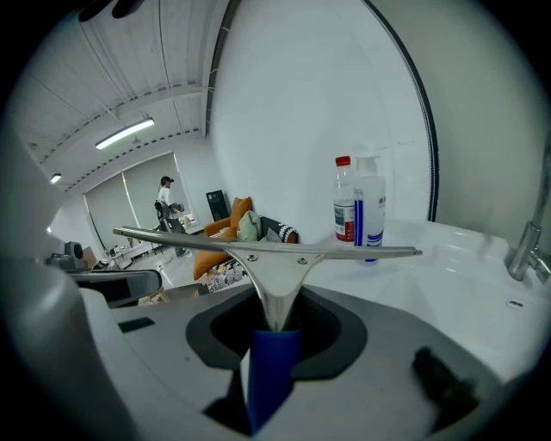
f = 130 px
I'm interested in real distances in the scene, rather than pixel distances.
distance from the spot at (252, 214) to the spot at (368, 226) is roughly 1.12 metres
Compared with the spot at (265, 216), the spot at (202, 214) is farther from the lens by 2.20 metres.
In this image, the depth of the spot at (159, 238) is roughly 0.11 metres.
From the lens, the spot at (256, 129) is about 0.83 metres away.
The estimated depth of the spot at (167, 158) from the camera is 2.83 metres.
From the viewpoint of this photo, the spot at (252, 214) is 1.25 metres away.
As far as I can tell, the spot at (368, 226) is 0.22 metres from the camera.
